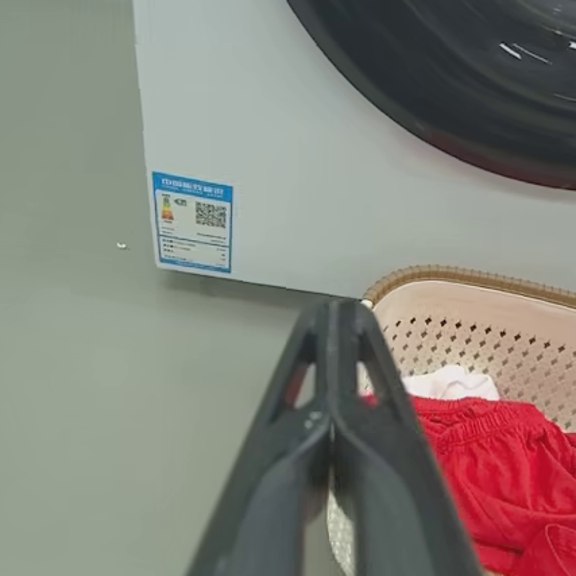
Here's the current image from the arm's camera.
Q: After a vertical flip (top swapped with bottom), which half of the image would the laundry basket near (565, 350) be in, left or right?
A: Right.
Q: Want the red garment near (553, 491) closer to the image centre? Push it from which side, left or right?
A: Right.
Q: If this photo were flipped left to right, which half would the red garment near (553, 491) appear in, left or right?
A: Left.
